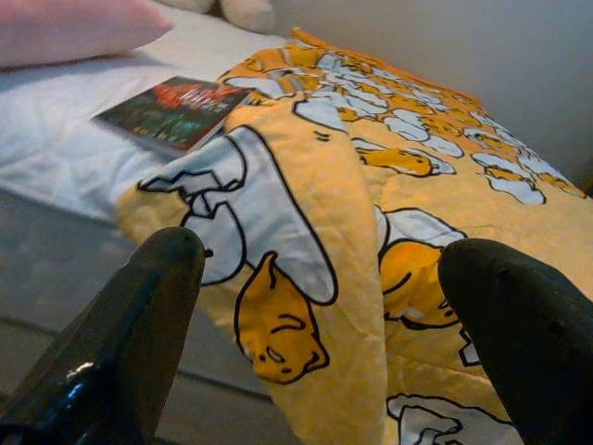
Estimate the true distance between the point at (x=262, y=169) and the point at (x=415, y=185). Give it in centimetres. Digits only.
24
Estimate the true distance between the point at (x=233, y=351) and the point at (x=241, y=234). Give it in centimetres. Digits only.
19
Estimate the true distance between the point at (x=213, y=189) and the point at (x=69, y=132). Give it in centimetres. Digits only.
20
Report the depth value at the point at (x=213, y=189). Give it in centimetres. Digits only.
45
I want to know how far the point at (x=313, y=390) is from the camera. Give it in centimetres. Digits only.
45
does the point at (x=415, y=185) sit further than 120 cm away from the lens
no
